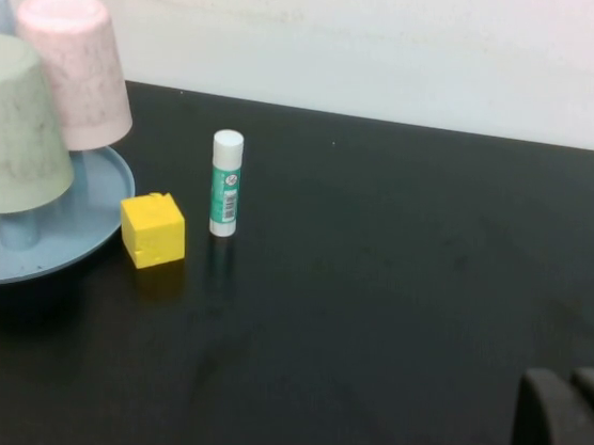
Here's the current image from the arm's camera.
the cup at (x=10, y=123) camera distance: 28.7 centimeters
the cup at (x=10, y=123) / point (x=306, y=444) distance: 20.0 centimeters
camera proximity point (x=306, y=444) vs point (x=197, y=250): Point (x=306, y=444)
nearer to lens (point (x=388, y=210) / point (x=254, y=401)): Point (x=254, y=401)
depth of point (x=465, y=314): 39.3 centimeters
